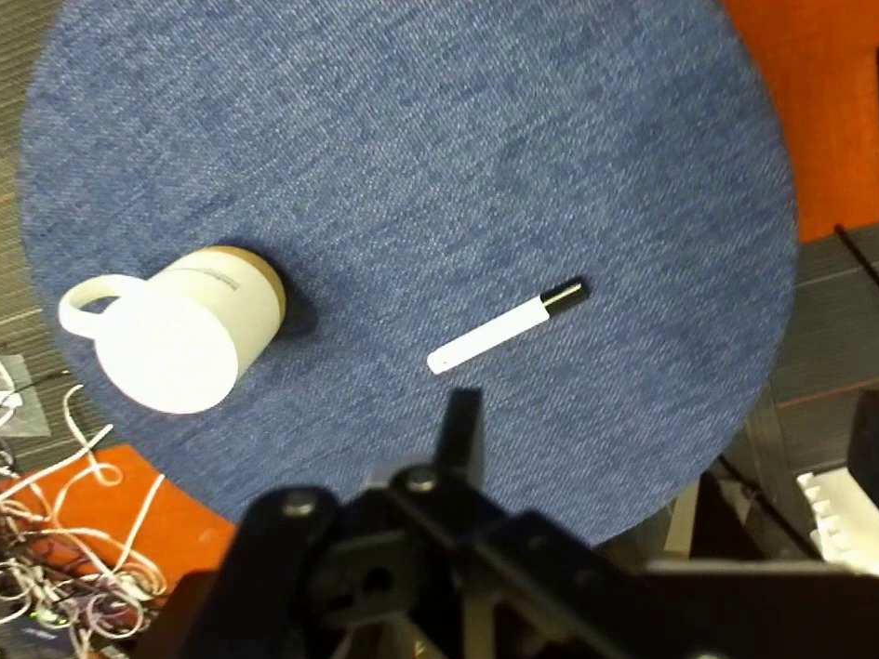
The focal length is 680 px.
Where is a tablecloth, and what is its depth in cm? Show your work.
Location: (457, 167)
Edges: (33, 271), (795, 271)
Span in the image = 795 - 33 = 762 px
True span ≈ 59.2 cm
Distance from the camera = focal length * true span / span in the image = 680 * 59.2 / 762 = 52.8 cm
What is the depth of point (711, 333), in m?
0.55
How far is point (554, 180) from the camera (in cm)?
49.8
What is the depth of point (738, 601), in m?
0.09
